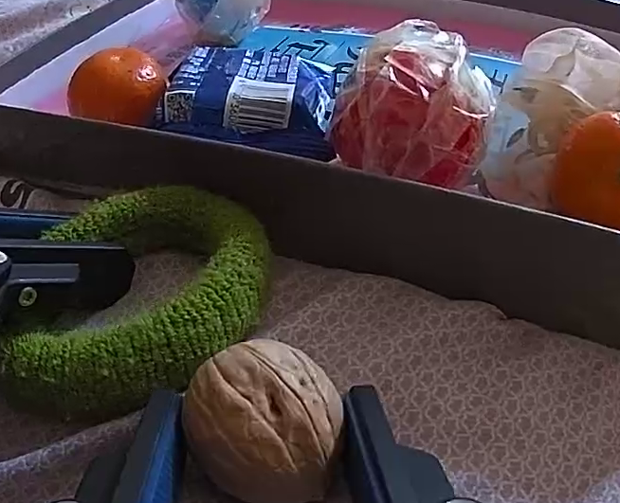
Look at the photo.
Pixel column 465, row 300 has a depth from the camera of 0.157 meters.
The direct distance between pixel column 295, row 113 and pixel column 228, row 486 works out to 0.124 meters.
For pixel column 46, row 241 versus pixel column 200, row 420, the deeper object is pixel column 46, row 241.
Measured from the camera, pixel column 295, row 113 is 0.189 meters away.
